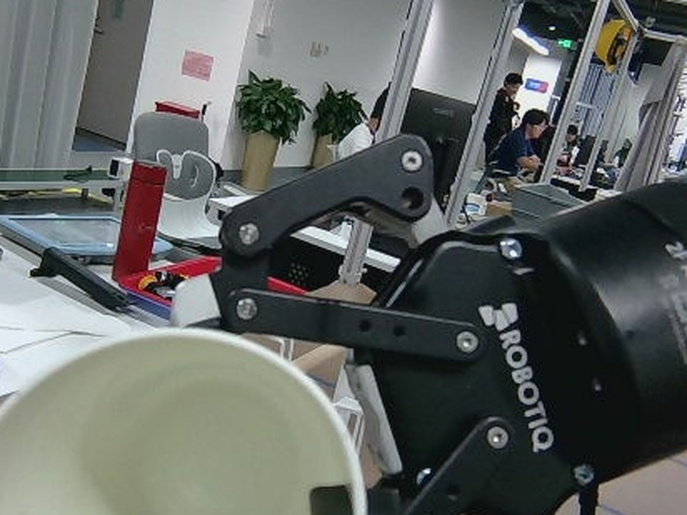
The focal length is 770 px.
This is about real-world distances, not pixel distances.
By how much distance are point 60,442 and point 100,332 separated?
1012 millimetres

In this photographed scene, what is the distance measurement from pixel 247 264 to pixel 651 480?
92.3 centimetres

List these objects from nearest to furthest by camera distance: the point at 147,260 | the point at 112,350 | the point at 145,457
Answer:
the point at 112,350
the point at 145,457
the point at 147,260

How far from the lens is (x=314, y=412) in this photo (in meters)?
0.18

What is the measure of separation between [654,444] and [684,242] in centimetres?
5.1

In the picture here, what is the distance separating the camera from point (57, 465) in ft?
0.60

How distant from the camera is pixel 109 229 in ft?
5.11

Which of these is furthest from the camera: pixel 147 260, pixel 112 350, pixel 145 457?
pixel 147 260

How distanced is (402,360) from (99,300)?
1.14 meters

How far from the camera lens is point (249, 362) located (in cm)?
18.6

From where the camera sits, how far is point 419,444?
200 mm

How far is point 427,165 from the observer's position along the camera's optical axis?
0.687ft

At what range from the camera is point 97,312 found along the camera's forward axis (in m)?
1.22

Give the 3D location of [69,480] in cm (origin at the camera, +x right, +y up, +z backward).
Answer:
(-6.7, -5.5, -18.7)

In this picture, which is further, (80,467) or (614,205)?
(614,205)

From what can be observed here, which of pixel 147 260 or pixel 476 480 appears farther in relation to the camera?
pixel 147 260

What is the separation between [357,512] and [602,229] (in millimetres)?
106

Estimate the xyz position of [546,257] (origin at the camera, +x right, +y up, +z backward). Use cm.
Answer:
(5.2, 0.0, -20.3)

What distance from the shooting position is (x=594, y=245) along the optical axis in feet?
0.66

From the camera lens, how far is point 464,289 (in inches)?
8.09

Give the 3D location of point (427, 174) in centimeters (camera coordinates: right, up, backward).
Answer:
(2.3, 2.2, -20.9)

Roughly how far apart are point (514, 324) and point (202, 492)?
0.10 meters

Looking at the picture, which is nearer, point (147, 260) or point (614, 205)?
point (614, 205)
